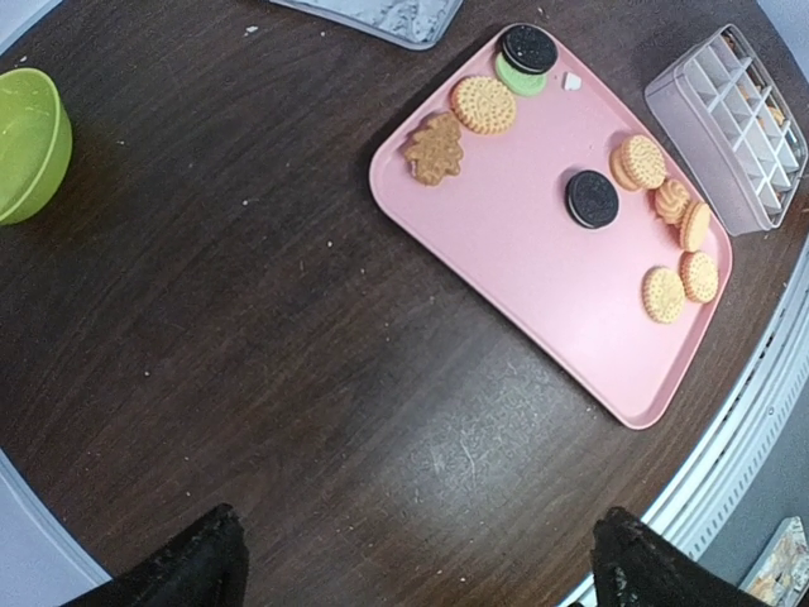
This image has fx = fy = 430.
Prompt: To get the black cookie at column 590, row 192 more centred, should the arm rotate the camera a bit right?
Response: yes

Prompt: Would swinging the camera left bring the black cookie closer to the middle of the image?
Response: no

